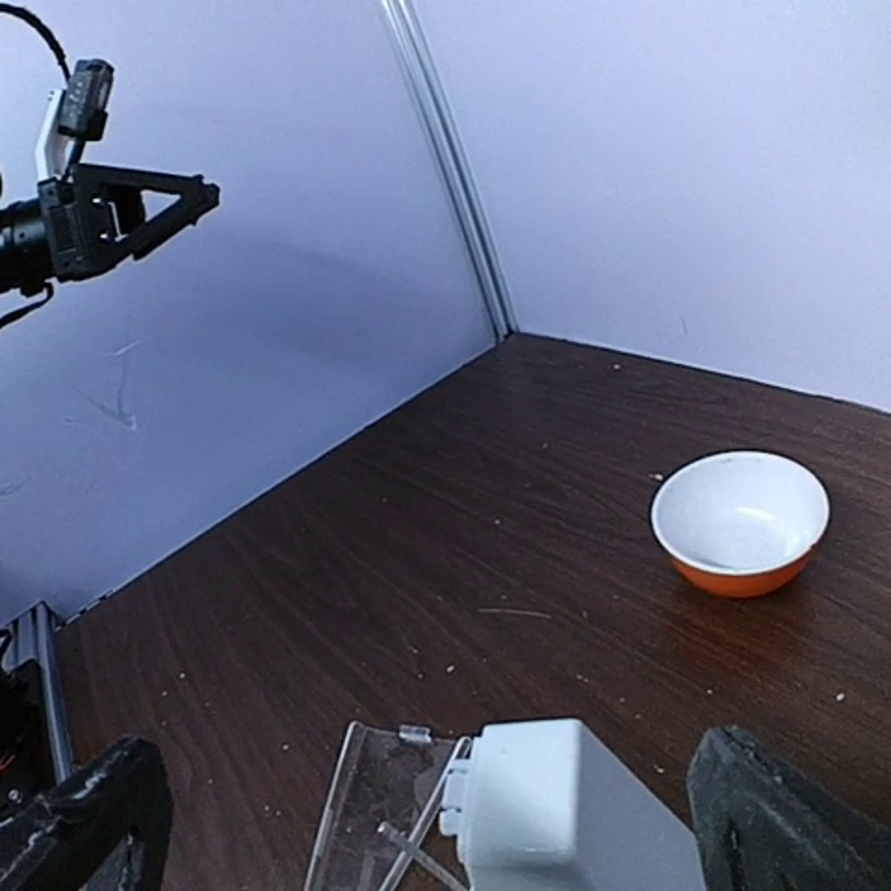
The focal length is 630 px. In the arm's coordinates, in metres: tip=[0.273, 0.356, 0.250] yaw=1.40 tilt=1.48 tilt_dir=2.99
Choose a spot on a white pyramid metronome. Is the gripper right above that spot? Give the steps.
White pyramid metronome: at (570, 808)
Where the gripper would land: (495, 872)
Gap right in the image ≈ 0.018 m
Gap up in the image ≈ 0.011 m
Image right, in the arm's axes = (cos(yaw), sin(yaw)) = (cos(1.40), sin(1.40)) = (0.170, 0.985)
Image up, in the arm's axes = (-sin(yaw), cos(yaw)) = (-0.985, 0.170)
Move = gap right × image right + gap up × image up = 0.018 × (0.170, 0.985) + 0.011 × (-0.985, 0.170) = (-0.008, 0.020) m
New position = tip + move = (0.273, 0.356) + (-0.008, 0.020) = (0.265, 0.376) m
Distance to move = √((-0.008)² + 0.020²) = 0.022 m
Lined up (within 0.02 m)? 0.022 ≥ 0.02, so no
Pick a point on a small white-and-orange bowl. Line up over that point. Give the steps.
Small white-and-orange bowl: at (741, 522)
Where the gripper would land: (495, 872)
Gap right in the image ≈ 0.165 m
Gap up in the image ≈ 0.269 m
Image right, in the arm's axes = (cos(yaw), sin(yaw)) = (cos(1.40), sin(1.40)) = (0.170, 0.985)
Image up, in the arm's axes = (-sin(yaw), cos(yaw)) = (-0.985, 0.170)
Move = gap right × image right + gap up × image up = 0.165 × (0.170, 0.985) + 0.269 × (-0.985, 0.170) = (-0.237, 0.208) m
New position = tip + move = (0.273, 0.356) + (-0.237, 0.208) = (0.036, 0.564) m
Distance to move = √((-0.237)² + 0.208²) = 0.315 m
Lined up before moving (within 0.02 m)? 0.315 ≥ 0.02, so no
